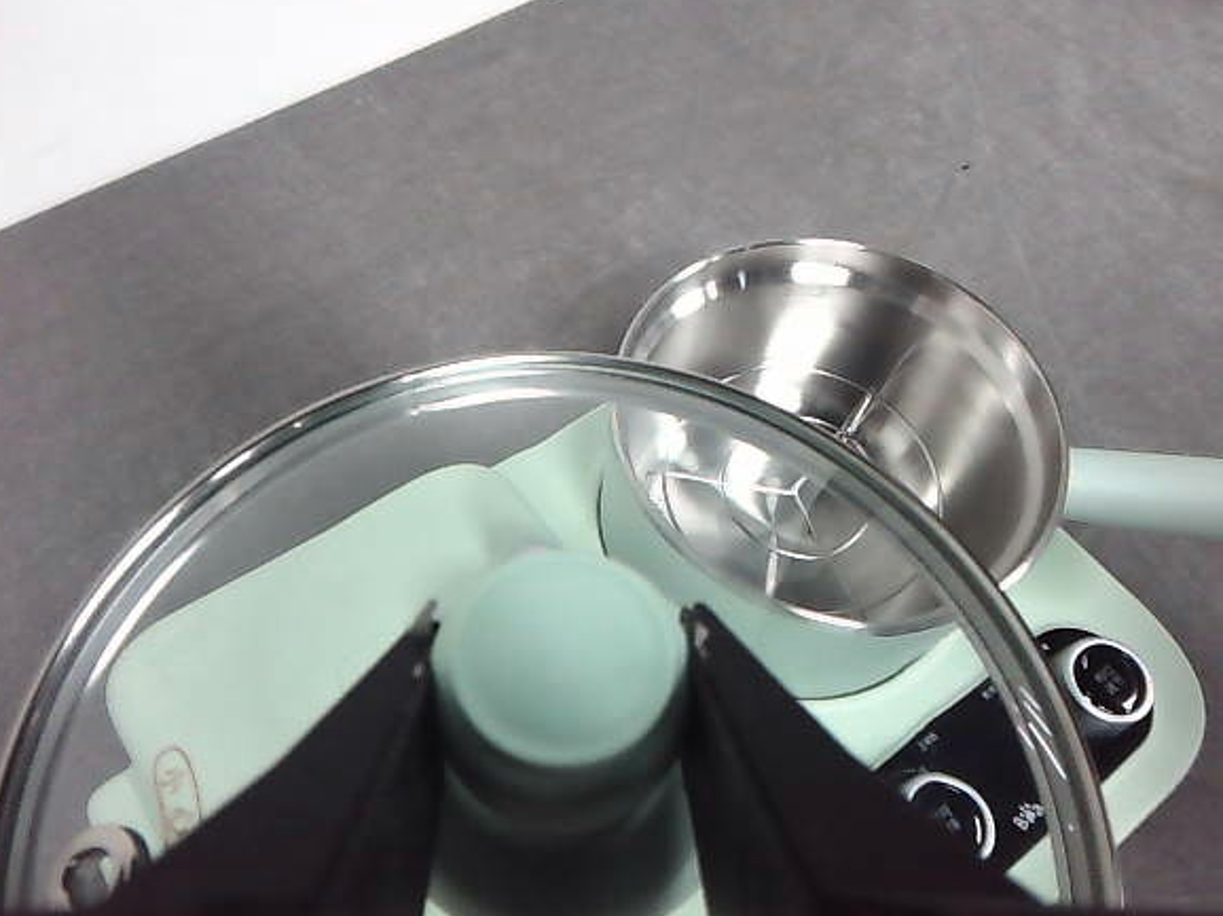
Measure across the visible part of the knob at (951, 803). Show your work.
Physical size ≈ 3.4 cm
Endpoints: (916, 774), (995, 838)
Size in the image = sqrt((995 - 916)^2 + (838 - 774)^2) = 102 px
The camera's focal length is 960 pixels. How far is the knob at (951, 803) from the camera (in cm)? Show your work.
Depth = focal length * physical size / size in the image = 960 * 3.4 / 102 = 32.0 cm
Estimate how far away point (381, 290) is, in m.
0.533
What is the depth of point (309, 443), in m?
0.169
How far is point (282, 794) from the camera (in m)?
0.081
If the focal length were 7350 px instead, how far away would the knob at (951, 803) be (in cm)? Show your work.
Depth = focal length * physical size / size in the image = 7350 * 3.4 / 102 = 245.0 cm
